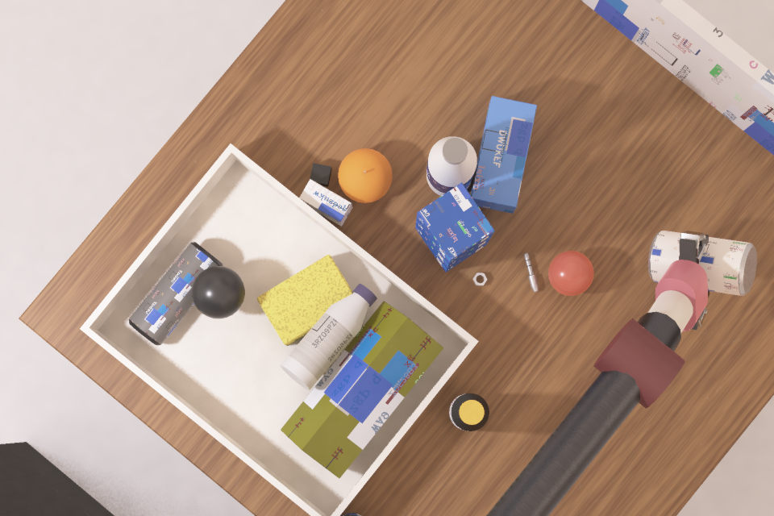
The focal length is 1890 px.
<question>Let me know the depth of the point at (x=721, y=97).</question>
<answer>2.40 meters</answer>
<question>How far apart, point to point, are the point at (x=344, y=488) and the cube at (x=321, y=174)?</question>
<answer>0.40 meters</answer>
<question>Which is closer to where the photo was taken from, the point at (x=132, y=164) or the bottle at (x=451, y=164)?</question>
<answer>the bottle at (x=451, y=164)</answer>
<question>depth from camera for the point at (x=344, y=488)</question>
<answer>2.42 meters</answer>
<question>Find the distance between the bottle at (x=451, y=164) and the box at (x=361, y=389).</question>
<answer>0.31 meters</answer>
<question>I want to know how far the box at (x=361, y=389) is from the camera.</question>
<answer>2.34 meters</answer>
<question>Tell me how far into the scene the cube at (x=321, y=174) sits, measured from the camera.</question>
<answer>2.44 meters</answer>
